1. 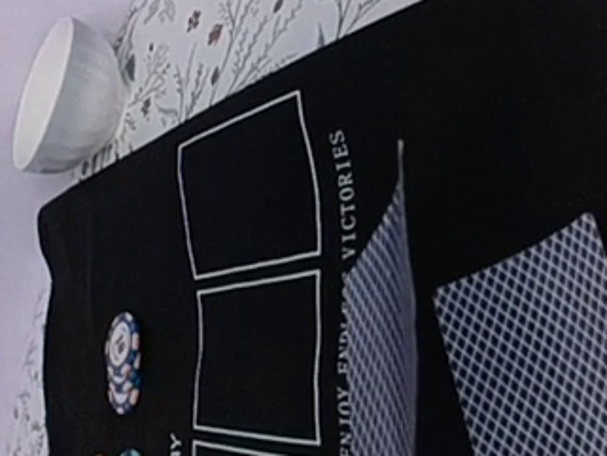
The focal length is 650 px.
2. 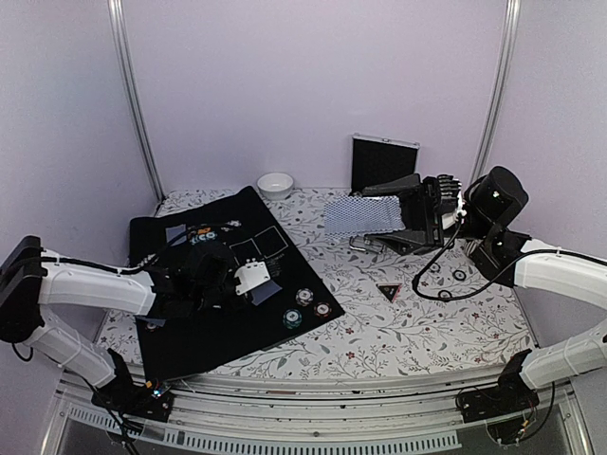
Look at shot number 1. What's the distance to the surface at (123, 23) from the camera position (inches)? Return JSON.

{"answer_in": 20.8}

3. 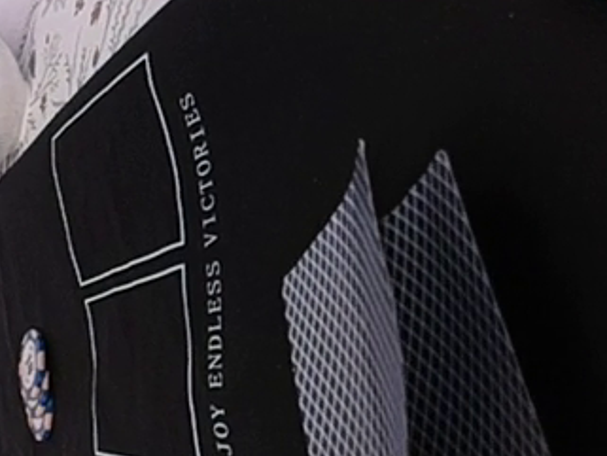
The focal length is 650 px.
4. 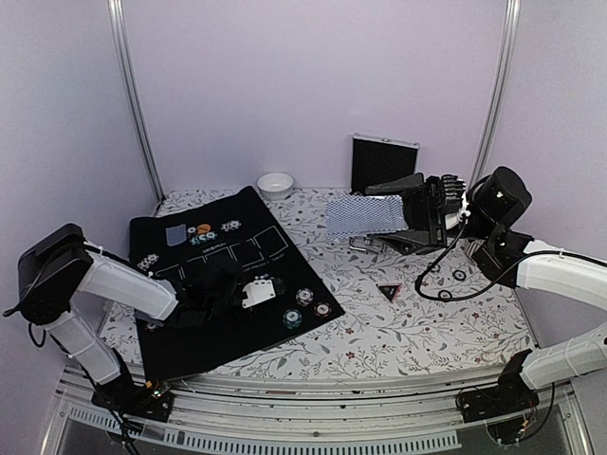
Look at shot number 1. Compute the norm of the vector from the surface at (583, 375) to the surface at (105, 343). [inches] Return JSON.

{"answer_in": 13.0}

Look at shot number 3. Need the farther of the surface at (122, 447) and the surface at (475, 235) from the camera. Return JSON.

{"answer": "surface at (122, 447)"}

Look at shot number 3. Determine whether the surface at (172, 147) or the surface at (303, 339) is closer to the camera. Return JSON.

{"answer": "surface at (303, 339)"}

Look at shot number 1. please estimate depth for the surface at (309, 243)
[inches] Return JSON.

{"answer_in": 10.6}

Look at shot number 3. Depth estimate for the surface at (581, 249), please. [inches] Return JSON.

{"answer_in": 4.3}

